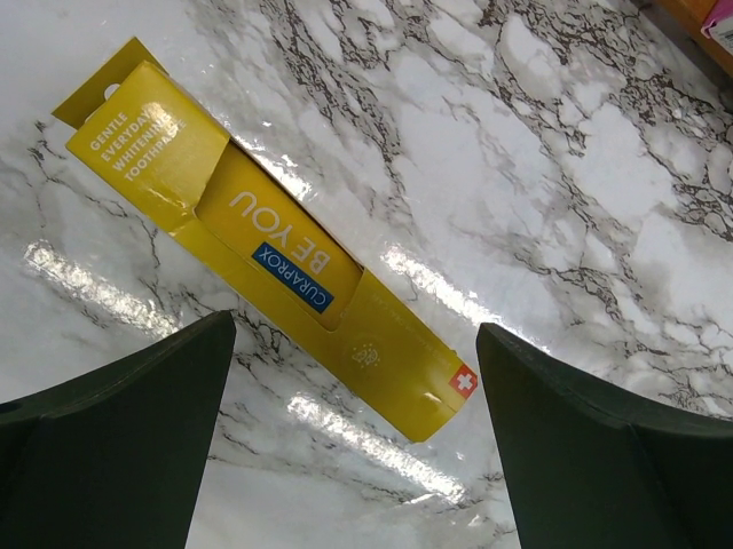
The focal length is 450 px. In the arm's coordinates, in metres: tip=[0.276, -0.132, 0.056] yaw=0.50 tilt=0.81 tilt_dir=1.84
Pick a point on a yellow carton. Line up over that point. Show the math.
Yellow carton: pixel (149, 140)
Spot straight below the gripper: (346, 332)
Offset right in the picture ≈ -0.061 m
Offset up in the picture ≈ 0.063 m
Picture right, in the arm's axes = (cos(yaw), sin(yaw)) = (cos(0.50), sin(0.50)) = (0.878, 0.479)
Picture up, in the arm's axes = (-sin(yaw), cos(yaw)) = (-0.479, 0.878)
Move = offset right · picture right + offset up · picture up = -0.061 · (0.878, 0.479) + 0.063 · (-0.479, 0.878) = (-0.084, 0.026) m
Target = tip + move = (0.276, -0.132) + (-0.084, 0.026) = (0.192, -0.106) m
Length of the move = √((-0.084)² + 0.026²) = 0.088 m
Lined up to begin with (within 0.02 m)? 0.088 ≥ 0.02, so no
